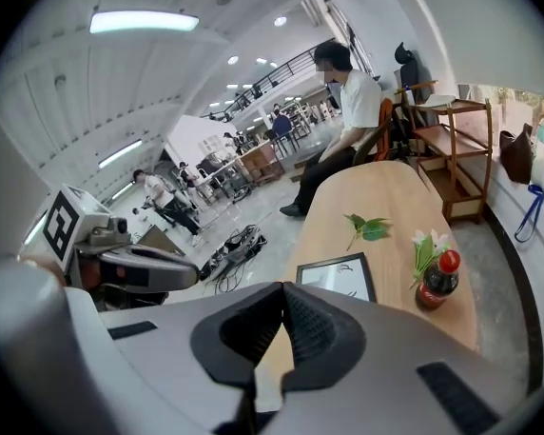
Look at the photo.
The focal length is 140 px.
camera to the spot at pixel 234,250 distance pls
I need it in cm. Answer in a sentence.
The range from the camera to the spot at pixel 234,250 is 137.3 centimetres.

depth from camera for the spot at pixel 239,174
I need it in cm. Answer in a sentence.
The spot at pixel 239,174 appears at a camera distance of 357.6 centimetres.

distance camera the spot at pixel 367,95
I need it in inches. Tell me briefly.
The spot at pixel 367,95 sits 21.2 inches from the camera.

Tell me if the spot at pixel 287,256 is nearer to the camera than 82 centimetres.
No

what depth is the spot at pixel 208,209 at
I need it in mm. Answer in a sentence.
The spot at pixel 208,209 has a depth from the camera of 4104 millimetres.

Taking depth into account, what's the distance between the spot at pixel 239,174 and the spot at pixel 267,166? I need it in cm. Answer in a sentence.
The straight-line distance between the spot at pixel 239,174 and the spot at pixel 267,166 is 109.9 centimetres.

